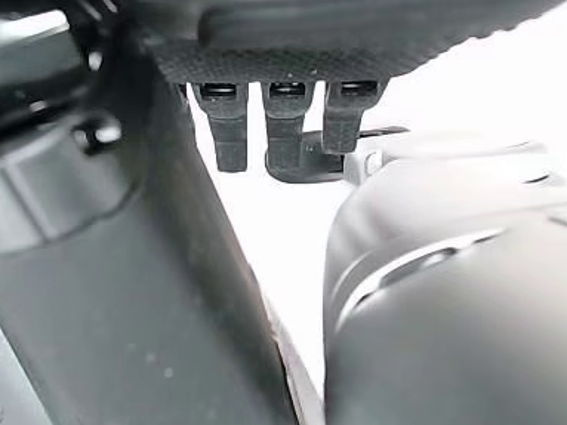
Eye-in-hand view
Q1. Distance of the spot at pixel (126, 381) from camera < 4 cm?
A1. no

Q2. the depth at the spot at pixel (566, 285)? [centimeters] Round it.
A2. approximately 9 cm

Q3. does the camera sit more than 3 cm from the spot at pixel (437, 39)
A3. yes

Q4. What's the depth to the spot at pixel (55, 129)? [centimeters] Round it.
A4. approximately 5 cm

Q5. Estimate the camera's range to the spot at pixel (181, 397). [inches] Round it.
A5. approximately 3 in

